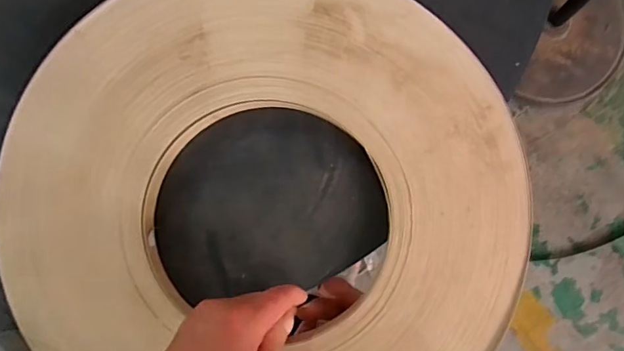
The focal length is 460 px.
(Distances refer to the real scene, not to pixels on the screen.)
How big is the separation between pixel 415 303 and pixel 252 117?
20.4cm

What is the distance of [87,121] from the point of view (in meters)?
0.400

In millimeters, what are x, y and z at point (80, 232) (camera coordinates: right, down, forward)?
(-179, 47, 398)

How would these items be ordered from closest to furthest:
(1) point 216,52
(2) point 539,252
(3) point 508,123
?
(3) point 508,123 < (1) point 216,52 < (2) point 539,252

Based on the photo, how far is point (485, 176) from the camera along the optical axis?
0.355 m

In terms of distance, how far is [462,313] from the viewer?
0.355 meters

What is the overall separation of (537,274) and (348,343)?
1.018m

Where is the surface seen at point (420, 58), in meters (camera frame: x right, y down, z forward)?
(0.089, -0.092, 0.368)

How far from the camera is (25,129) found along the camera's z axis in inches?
16.05

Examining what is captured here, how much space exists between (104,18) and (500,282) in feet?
1.233

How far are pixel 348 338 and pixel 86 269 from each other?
0.711ft

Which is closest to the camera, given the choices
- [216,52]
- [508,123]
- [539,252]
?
[508,123]

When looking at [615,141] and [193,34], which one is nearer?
[193,34]

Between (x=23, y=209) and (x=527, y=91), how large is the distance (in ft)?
3.812

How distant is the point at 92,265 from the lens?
0.397 m

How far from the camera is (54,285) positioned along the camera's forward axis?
400 millimetres

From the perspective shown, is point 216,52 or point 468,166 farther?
point 216,52

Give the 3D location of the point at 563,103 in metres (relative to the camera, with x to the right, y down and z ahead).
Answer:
(0.678, -0.195, 1.170)

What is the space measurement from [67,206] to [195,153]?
0.345 ft

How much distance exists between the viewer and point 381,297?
0.364 metres

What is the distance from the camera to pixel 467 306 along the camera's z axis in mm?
354

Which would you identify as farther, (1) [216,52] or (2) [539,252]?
(2) [539,252]

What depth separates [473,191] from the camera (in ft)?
1.169
